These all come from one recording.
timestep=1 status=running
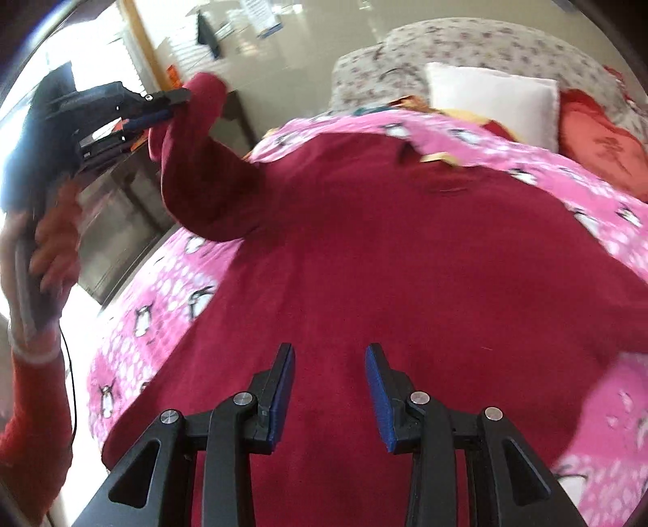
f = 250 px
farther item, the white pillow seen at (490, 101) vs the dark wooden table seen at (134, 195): The dark wooden table.
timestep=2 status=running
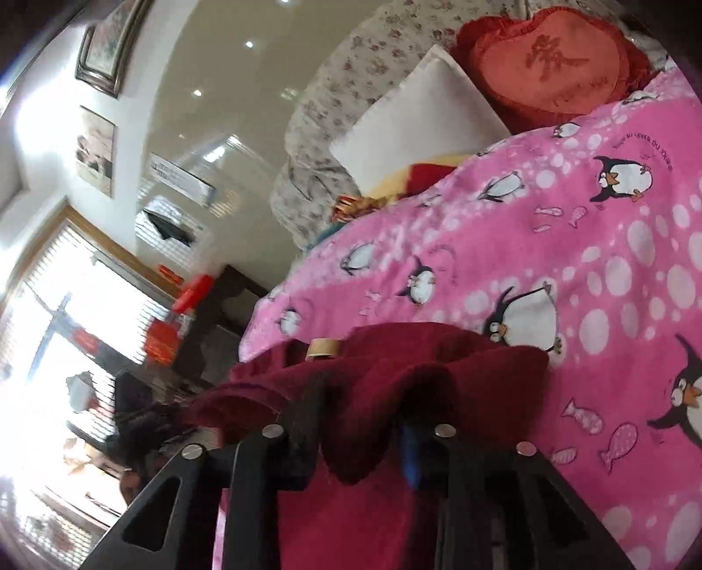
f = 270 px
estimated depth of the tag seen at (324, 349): 10.2 inches.
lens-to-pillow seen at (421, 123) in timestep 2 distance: 17.0 inches.
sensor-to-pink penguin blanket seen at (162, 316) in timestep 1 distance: 10.6 inches.
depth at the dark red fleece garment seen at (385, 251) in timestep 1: 7.9 inches.
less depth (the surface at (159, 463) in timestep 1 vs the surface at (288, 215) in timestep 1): The surface at (159, 463) in timestep 1.
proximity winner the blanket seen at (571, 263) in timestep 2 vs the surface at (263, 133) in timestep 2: The blanket seen at (571, 263) in timestep 2.
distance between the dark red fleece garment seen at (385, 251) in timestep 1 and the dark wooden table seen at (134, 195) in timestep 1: 87.2 inches.
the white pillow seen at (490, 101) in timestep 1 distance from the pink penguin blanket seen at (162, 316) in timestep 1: 32.6 inches.
